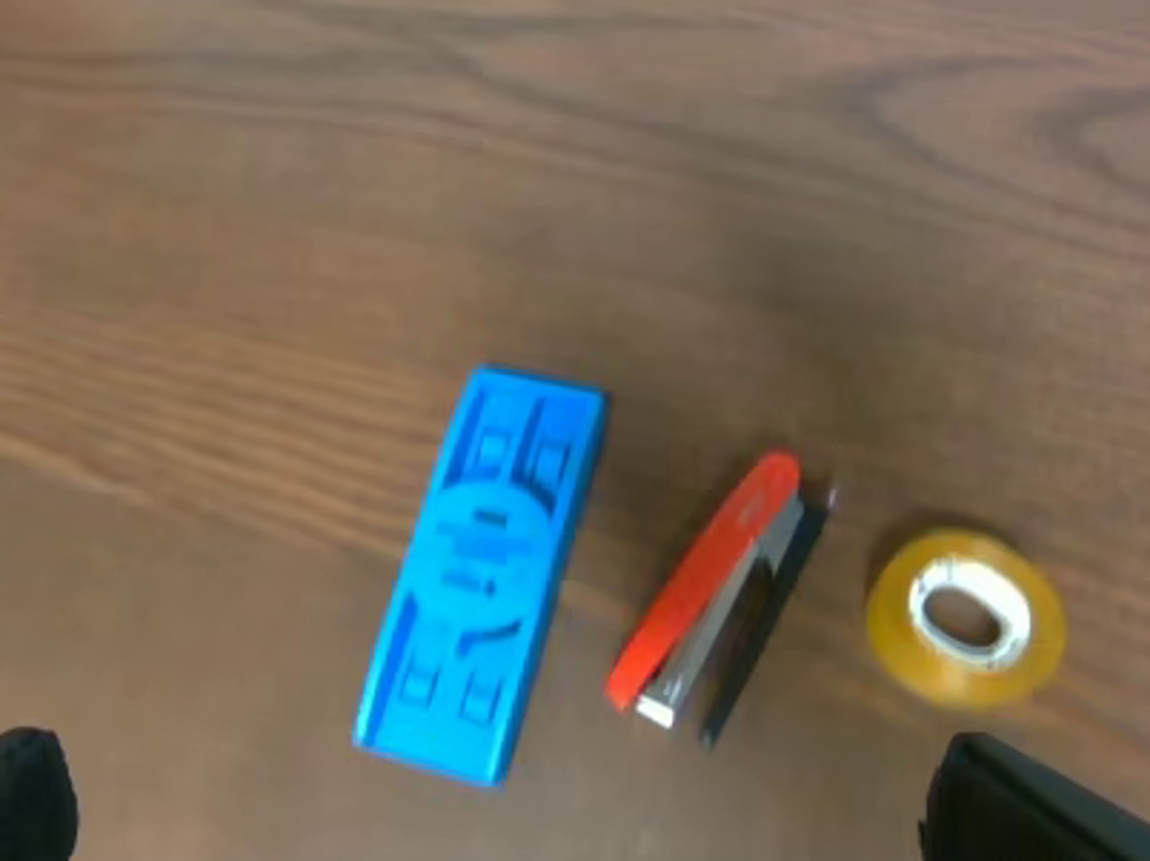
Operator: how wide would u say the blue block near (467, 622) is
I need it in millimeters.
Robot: 54mm.
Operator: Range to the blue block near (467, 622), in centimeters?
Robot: 31.5cm.
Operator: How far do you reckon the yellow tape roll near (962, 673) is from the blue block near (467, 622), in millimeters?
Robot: 158mm.
